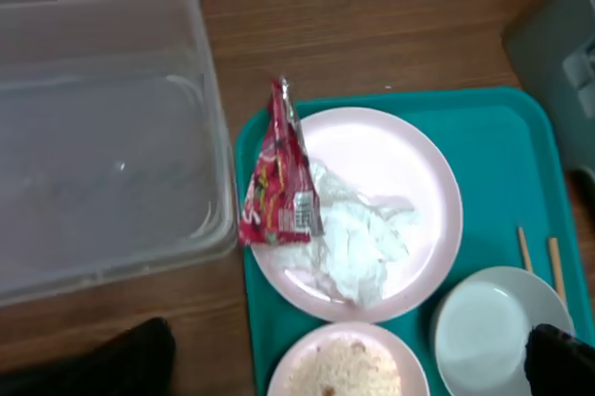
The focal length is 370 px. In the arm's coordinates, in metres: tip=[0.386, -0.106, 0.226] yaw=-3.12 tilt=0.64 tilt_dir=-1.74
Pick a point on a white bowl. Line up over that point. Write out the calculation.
White bowl: pixel (502, 301)
Where the gripper would land: (312, 292)
Gap right in the image ≈ 0.175 m
Gap up in the image ≈ -0.009 m
Image right, in the arm's axes = (cos(yaw), sin(yaw)) = (cos(-3.12), sin(-3.12)) = (-1.000, -0.022)
Image up, in the arm's axes = (-sin(yaw), cos(yaw)) = (0.022, -1.000)
Move = gap right · image right + gap up · image up = 0.175 · (-1.000, -0.022) + (-0.009) · (0.022, -1.000) = (-0.175, 0.005) m
New position = tip + move = (0.386, -0.106) + (-0.175, 0.005) = (0.211, -0.101) m
Distance to move = √((-0.175)² + 0.005²) = 0.175 m
Lined up before moving (within 0.02 m)? 0.175 ≥ 0.02, so no
